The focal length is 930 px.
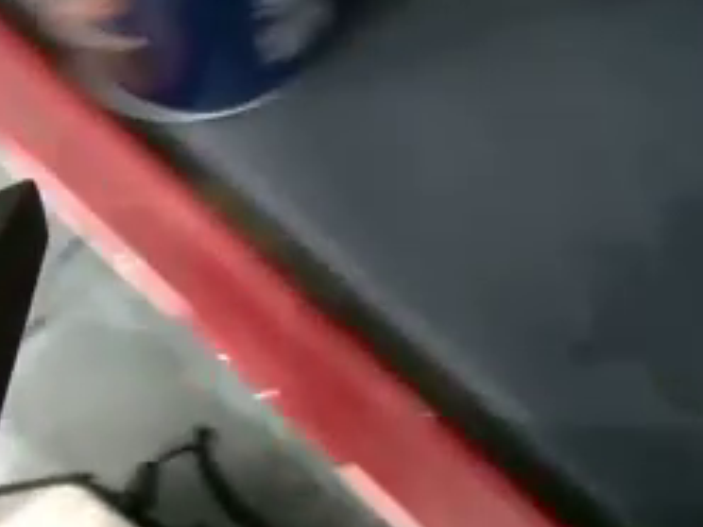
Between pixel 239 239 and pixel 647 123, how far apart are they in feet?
0.29

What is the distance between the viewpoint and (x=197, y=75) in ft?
0.61

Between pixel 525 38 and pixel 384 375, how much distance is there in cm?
7.9

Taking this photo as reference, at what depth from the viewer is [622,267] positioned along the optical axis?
7.31 inches

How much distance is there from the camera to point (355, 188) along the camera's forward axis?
0.20 metres

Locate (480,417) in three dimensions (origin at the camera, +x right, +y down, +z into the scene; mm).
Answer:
(25, 31, 185)

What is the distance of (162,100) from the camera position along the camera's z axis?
0.640 feet

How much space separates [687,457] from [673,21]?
0.09 metres

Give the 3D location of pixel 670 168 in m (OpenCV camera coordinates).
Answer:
(0.064, -0.019, 0.190)

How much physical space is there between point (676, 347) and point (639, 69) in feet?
0.19

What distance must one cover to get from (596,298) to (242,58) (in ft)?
0.28

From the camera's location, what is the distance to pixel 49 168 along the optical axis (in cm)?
23.1

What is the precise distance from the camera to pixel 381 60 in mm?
204

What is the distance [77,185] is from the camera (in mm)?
222

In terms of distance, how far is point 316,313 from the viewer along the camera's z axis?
0.644ft

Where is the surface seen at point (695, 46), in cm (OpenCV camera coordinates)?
(7.2, -4.6, 19.7)

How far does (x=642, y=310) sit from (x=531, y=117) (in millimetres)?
46

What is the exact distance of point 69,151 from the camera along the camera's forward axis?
221mm
